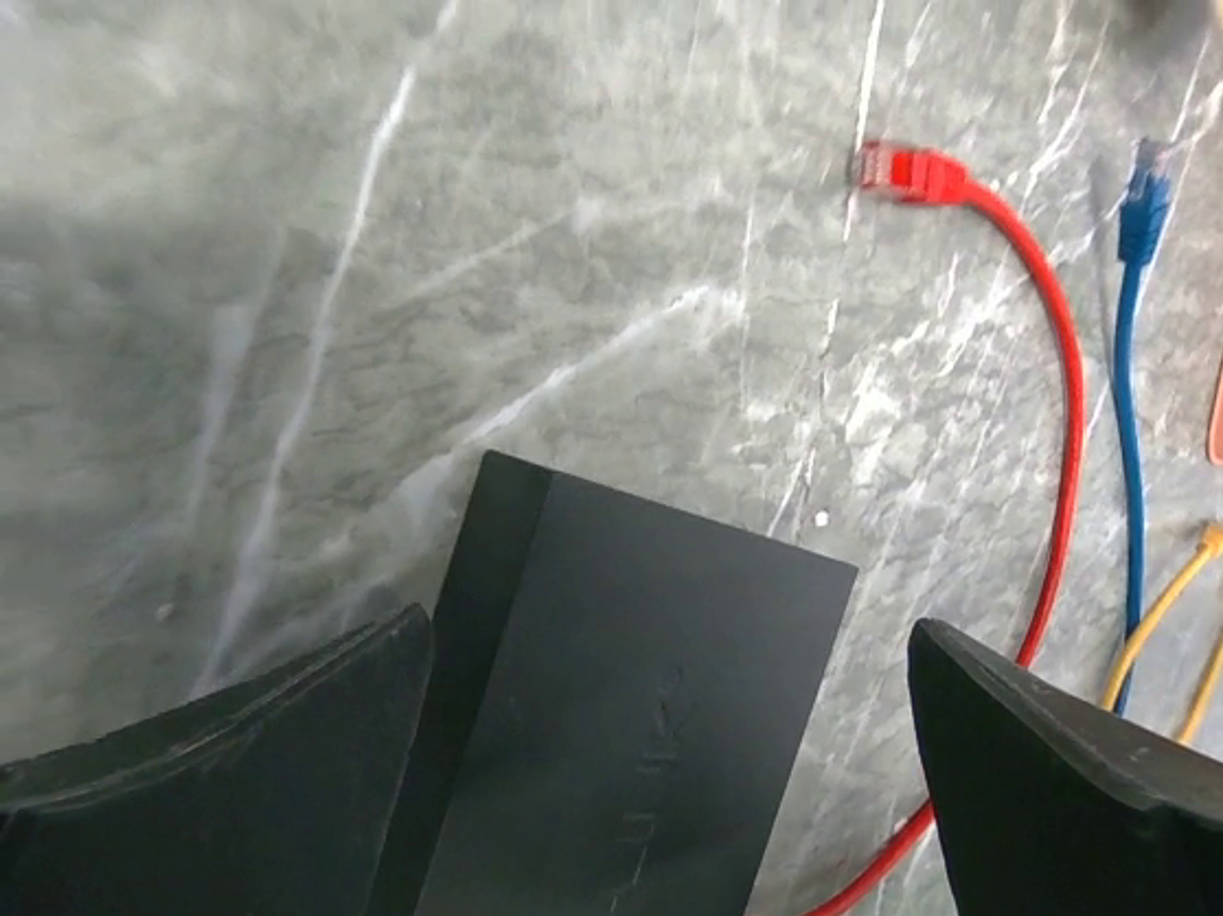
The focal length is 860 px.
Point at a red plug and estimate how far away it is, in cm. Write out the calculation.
Position in the image: (908, 174)
Endpoints: (907, 203), (916, 147)
Size in pixels = sqrt((916 - 907)^2 + (203 - 147)^2) = 57 px
True size: about 1.4 cm
Depth = focal length * true size / size in pixels = 860 * 1.4 / 57 = 21.1 cm
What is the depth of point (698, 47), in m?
0.18
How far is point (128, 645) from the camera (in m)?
0.14
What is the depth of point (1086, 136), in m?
0.30
